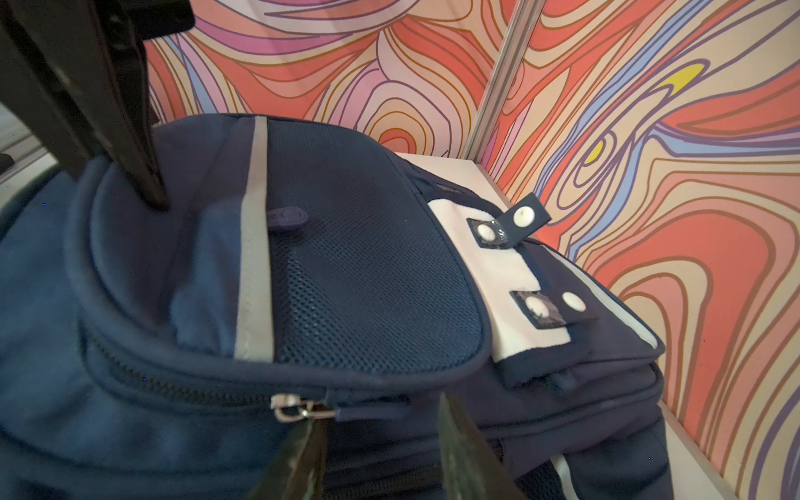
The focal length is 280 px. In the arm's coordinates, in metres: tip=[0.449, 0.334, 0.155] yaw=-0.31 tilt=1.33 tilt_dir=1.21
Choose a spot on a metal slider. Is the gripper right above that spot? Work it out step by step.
Metal slider: at (290, 406)
Spot straight below the gripper: (382, 407)
Offset right in the picture ≈ -0.029 m
Offset up in the picture ≈ -0.005 m
Picture right, in the arm's axes = (cos(yaw), sin(yaw)) = (cos(-0.31), sin(-0.31)) = (0.952, -0.305)
Picture up, in the arm's axes = (-sin(yaw), cos(yaw)) = (0.305, 0.952)
Move = offset right * picture right + offset up * picture up = -0.029 * (0.952, -0.305) + (-0.005) * (0.305, 0.952) = (-0.029, 0.004) m
Target = tip + move = (0.449, 0.334) + (-0.029, 0.004) = (0.420, 0.338) m
Distance to move = sqrt((-0.029)^2 + 0.004^2) = 0.029 m
Lined up (within 0.02 m)? 0.029 >= 0.02, so no
